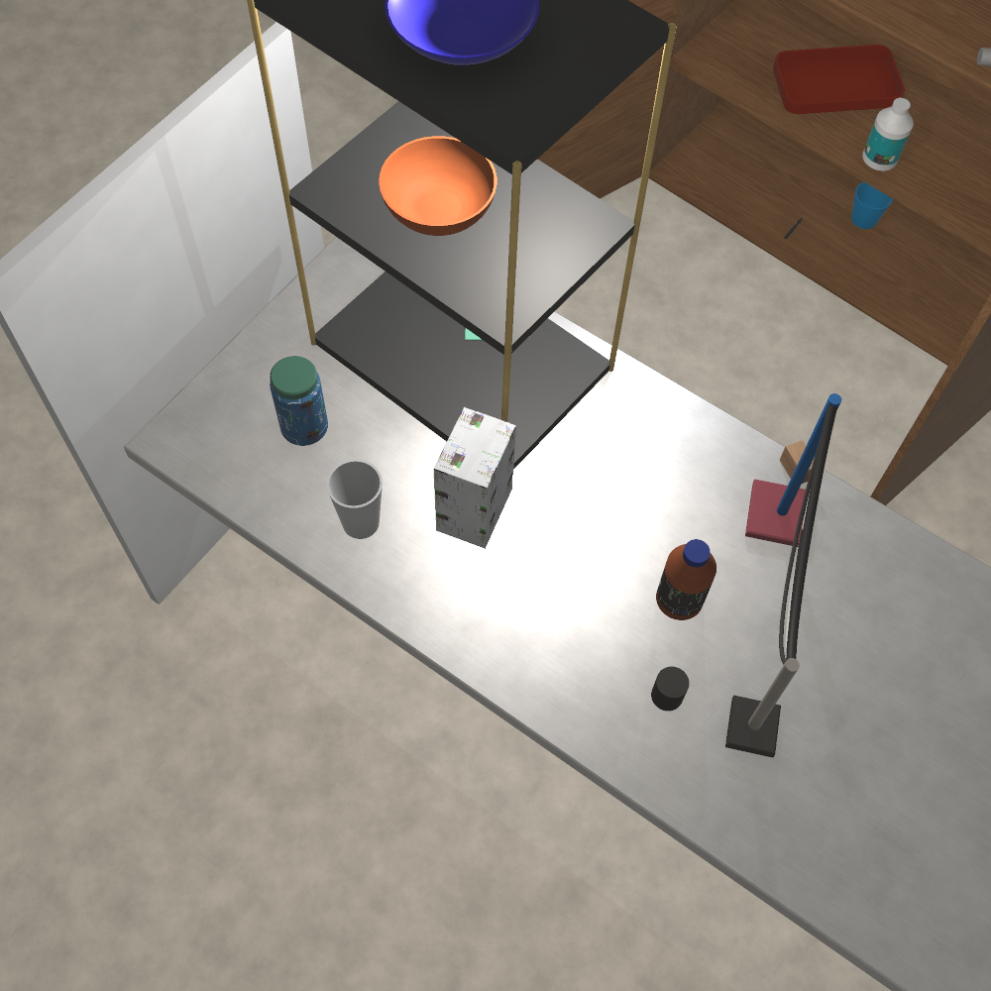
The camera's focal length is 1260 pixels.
### Does the cup at pixel (356, 491) lie beyond 3 meters of the camera? (Y/N)
N

### Compute the depth of the jar at pixel (298, 400) in camera coordinates. Answer in metres. Digits only.
1.57

### How far into the scene is the bottle at pixel (686, 580), counting from the camera (metres)? Digits only.
1.47

### What's the distance from my viewpoint to the bowl at pixel (462, 27) (metres)? Digits only.
1.20

